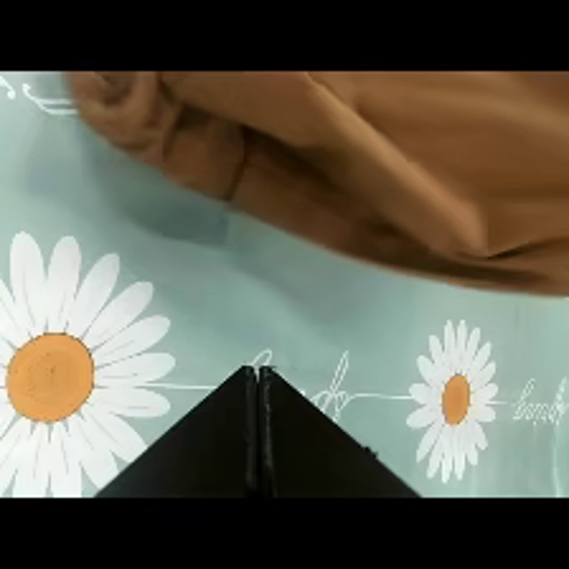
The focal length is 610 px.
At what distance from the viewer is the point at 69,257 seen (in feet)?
0.863

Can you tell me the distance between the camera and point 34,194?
0.253 meters

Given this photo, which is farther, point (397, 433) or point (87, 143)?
point (397, 433)

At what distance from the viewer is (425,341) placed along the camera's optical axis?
0.435m

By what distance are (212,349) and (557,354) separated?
39.6 cm

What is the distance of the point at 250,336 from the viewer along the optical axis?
12.99 inches

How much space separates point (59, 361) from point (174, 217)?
87 millimetres

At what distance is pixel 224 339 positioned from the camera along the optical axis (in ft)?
1.045

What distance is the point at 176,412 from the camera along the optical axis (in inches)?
11.85

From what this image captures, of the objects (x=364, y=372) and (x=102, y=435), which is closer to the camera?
(x=102, y=435)

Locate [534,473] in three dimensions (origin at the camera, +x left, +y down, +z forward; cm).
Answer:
(-24.3, 16.2, 55.0)

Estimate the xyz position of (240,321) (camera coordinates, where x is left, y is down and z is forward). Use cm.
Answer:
(1.3, 1.4, 32.5)

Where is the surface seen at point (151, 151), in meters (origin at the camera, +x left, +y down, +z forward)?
(0.053, -0.067, 0.284)

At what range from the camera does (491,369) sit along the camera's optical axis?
495 mm

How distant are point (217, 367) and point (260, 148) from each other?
0.113 m

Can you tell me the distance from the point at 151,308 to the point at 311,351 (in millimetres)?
111

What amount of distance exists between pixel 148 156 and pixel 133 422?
0.409ft

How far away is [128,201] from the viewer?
0.280 m

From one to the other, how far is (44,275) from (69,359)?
38mm

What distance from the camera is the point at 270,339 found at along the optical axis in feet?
1.113

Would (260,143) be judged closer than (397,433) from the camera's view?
Yes
